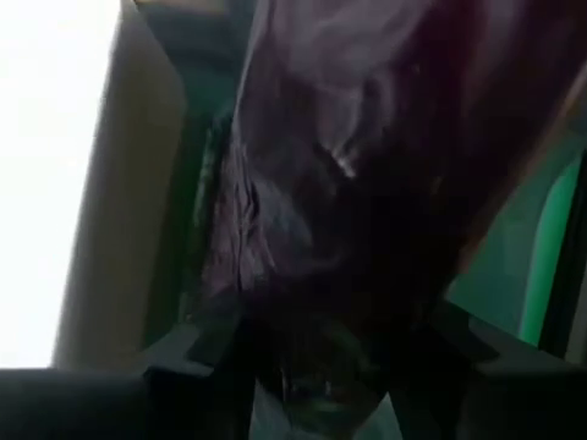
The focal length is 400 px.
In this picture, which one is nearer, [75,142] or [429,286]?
[429,286]

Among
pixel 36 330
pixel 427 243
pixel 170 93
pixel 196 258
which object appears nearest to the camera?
pixel 427 243

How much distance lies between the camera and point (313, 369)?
7.7cm

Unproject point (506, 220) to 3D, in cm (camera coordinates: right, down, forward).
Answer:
(9.1, 0.0, 17.4)

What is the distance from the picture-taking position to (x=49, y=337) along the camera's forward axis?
0.120 metres

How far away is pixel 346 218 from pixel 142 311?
148mm

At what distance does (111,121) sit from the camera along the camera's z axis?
0.127 m

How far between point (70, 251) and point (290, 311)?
3.41 inches

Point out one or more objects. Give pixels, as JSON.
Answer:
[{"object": "dark purple eggplant", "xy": [395, 160]}]

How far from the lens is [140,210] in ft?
0.519

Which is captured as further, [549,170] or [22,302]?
[549,170]

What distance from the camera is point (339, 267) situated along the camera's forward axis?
6.5 centimetres

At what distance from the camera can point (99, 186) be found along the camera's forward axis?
0.127 meters

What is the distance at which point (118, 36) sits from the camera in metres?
0.123

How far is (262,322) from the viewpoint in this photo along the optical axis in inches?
3.02

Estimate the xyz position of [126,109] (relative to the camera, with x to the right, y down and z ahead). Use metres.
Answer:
(-0.057, -0.038, 0.132)

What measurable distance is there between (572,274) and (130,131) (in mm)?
182
